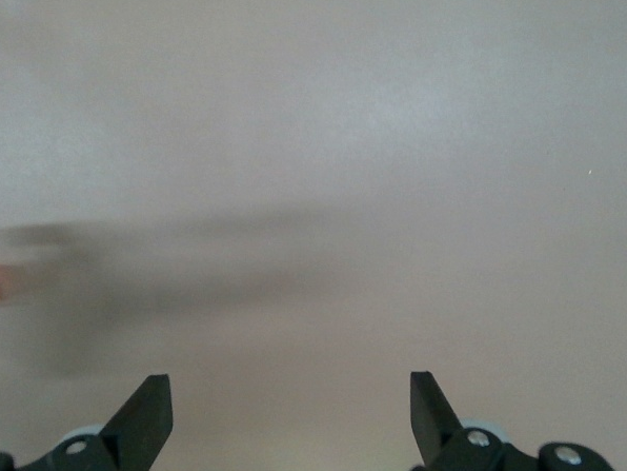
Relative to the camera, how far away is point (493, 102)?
549 millimetres

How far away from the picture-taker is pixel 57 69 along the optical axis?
57.3 centimetres

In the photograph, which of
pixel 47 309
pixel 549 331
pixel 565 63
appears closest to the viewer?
pixel 565 63

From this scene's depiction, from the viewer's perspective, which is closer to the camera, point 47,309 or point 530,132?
point 530,132

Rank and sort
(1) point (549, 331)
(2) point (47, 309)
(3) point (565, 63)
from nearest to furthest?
(3) point (565, 63) → (1) point (549, 331) → (2) point (47, 309)

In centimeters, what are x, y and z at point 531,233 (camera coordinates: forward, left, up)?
(58.2, -31.6, 0.3)

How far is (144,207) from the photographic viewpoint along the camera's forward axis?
0.607 meters

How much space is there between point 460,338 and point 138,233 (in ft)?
1.688

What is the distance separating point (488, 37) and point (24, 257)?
0.752m

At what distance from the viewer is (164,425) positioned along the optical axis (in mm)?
147

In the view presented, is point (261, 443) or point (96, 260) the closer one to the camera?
point (96, 260)

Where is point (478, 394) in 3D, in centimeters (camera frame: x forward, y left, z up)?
(63.6, -25.9, -25.0)

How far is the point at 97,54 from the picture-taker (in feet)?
1.858

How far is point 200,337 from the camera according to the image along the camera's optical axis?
64.4cm

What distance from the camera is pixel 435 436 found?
119mm

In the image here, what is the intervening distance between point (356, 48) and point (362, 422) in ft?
1.853

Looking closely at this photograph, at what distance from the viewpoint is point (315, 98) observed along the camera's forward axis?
562 millimetres

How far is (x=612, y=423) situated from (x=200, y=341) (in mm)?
662

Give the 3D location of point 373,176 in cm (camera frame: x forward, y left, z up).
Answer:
(57.9, -8.6, 8.4)

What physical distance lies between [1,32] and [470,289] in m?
0.765

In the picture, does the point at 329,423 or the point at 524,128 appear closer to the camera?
the point at 524,128

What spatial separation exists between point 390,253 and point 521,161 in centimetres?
22.3

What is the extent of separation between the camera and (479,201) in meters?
0.577
